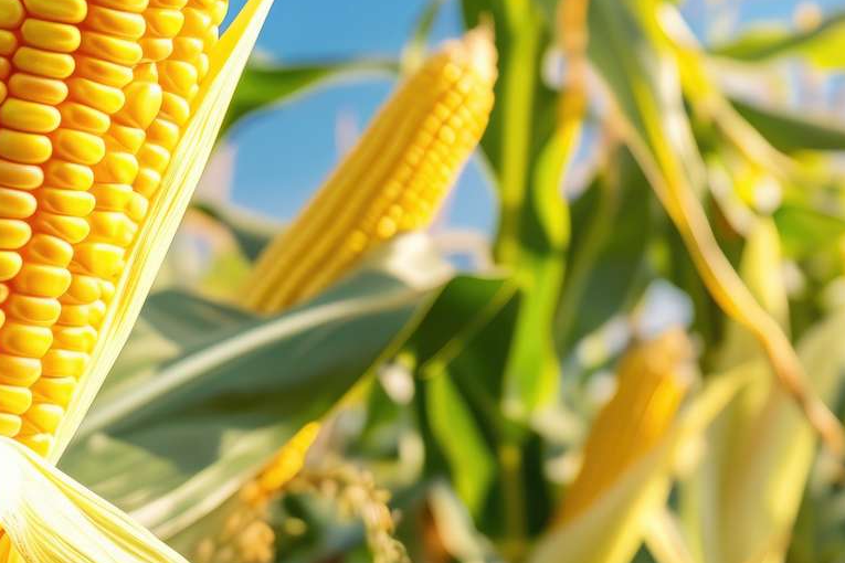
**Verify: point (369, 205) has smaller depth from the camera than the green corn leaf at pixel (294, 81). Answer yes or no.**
yes

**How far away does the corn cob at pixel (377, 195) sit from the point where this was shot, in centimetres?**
roughly 50.9 centimetres

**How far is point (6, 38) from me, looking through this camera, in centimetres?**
roughly 31.4 centimetres

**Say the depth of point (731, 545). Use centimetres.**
roughly 69.4 centimetres

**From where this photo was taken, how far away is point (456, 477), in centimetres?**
roughly 65.2 centimetres

